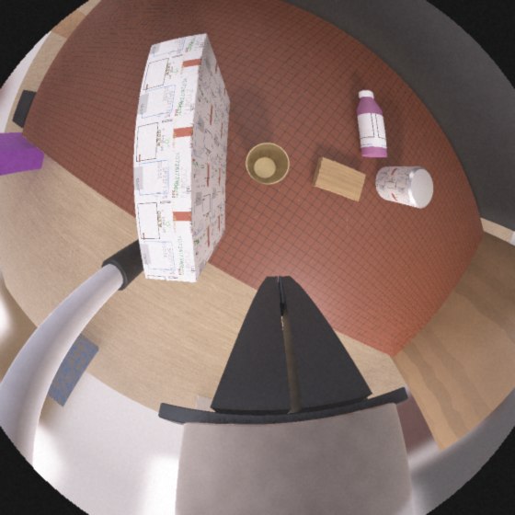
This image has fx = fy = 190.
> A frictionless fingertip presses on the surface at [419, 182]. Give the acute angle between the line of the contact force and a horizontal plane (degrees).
90°
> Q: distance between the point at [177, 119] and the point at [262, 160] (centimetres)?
21.1 centimeters
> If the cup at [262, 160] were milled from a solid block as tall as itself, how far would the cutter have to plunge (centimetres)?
8.0 centimeters
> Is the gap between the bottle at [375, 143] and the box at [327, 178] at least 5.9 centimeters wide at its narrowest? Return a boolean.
false
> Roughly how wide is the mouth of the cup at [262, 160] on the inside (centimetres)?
5.8 centimeters
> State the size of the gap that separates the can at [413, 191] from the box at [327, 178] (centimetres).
3.8 centimeters
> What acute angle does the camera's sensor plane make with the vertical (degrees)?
68°
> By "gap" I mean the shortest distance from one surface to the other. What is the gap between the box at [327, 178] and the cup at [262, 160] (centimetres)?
6.9 centimeters
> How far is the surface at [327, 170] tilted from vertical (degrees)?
90°
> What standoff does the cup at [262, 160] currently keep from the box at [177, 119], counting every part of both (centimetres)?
4.1 centimeters
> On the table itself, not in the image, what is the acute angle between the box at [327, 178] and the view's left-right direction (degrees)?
13°
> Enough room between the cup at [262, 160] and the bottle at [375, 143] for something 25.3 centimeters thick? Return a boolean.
false
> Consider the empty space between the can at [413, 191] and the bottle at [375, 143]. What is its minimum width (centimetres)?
2.3 centimeters
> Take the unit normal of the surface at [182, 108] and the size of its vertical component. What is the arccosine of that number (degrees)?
0°
